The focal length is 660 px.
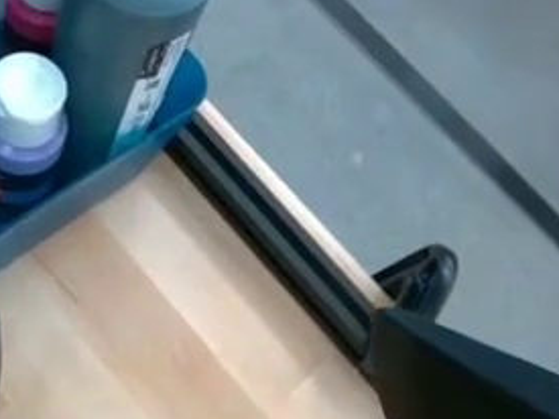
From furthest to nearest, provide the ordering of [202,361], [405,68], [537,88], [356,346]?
[537,88]
[405,68]
[356,346]
[202,361]

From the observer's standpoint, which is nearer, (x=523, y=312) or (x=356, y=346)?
(x=356, y=346)

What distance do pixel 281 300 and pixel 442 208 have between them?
1254 mm

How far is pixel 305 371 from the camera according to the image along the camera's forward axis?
12.82 inches

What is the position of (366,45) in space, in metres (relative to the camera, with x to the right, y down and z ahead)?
(0.197, -0.389, 1.665)

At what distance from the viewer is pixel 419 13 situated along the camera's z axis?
5.868 feet

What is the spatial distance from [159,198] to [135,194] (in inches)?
0.50

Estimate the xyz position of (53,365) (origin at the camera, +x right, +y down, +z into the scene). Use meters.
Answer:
(-0.098, 0.068, 0.276)

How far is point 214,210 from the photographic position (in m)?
0.34

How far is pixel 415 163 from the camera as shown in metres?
1.57

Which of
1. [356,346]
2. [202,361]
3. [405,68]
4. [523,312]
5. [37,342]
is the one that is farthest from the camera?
[405,68]

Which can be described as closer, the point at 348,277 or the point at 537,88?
the point at 348,277

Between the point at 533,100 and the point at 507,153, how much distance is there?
207mm

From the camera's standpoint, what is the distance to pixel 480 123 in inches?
67.09

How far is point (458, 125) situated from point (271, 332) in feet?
4.68

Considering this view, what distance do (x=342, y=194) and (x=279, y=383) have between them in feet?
3.74

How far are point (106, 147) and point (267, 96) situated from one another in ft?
4.02

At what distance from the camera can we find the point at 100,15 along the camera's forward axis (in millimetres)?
206

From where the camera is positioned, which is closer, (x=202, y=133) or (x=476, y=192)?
(x=202, y=133)

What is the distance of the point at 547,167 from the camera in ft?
5.67

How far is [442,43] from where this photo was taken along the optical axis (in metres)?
1.77

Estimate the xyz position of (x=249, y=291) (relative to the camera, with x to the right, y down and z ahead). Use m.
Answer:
(-0.016, 0.041, 0.331)

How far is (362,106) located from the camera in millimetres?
1575
